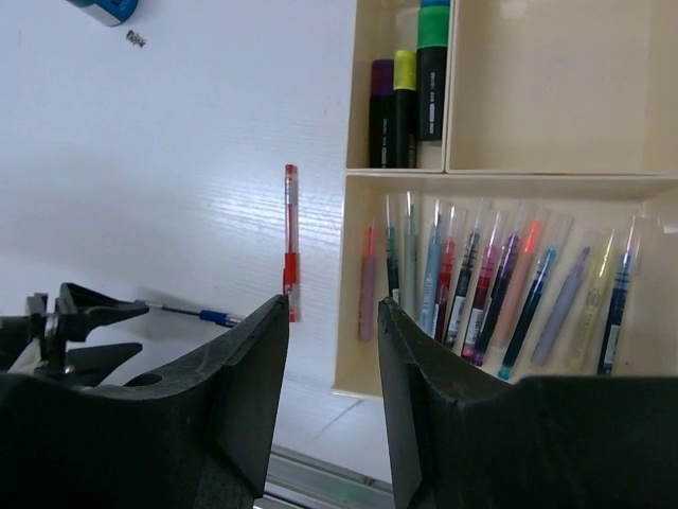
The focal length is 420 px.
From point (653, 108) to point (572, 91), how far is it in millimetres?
57

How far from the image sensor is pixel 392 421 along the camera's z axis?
10.5 cm

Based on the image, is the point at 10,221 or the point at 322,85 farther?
the point at 10,221

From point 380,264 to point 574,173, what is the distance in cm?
16.7

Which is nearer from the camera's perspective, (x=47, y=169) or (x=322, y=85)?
(x=322, y=85)

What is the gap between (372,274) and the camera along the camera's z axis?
0.368m

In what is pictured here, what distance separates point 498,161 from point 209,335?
321mm

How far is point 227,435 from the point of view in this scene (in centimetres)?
7.9

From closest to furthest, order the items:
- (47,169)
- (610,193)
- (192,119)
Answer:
(610,193) < (192,119) < (47,169)

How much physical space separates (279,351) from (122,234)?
1.297ft

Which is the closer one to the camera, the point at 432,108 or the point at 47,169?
the point at 432,108

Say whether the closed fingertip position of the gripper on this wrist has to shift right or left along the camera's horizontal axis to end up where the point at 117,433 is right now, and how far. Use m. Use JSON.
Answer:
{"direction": "left", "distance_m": 0.021}

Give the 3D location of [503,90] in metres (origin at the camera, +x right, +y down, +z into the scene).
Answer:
(0.130, -0.134, 0.345)

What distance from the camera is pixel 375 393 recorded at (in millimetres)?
305

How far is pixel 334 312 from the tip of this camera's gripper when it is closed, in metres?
0.240

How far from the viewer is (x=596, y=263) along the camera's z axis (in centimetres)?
32.2

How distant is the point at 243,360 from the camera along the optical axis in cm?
9.0

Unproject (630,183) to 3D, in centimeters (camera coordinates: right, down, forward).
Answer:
(18.7, -4.5, 27.2)

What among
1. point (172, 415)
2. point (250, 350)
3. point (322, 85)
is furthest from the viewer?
point (322, 85)

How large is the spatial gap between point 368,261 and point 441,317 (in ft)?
0.258

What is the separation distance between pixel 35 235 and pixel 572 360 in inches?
22.94

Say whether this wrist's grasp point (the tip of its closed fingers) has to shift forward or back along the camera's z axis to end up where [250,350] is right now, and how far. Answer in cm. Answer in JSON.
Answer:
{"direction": "back", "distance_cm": 5.3}

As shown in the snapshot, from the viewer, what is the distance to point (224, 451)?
0.077m

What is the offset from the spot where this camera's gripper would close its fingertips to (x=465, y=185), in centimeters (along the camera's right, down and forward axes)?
(9.5, -6.9, 16.5)

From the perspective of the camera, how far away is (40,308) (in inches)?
13.33

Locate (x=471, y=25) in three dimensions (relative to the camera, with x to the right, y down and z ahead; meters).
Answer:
(0.106, -0.193, 0.353)

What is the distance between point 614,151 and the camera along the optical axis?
32.1 centimetres
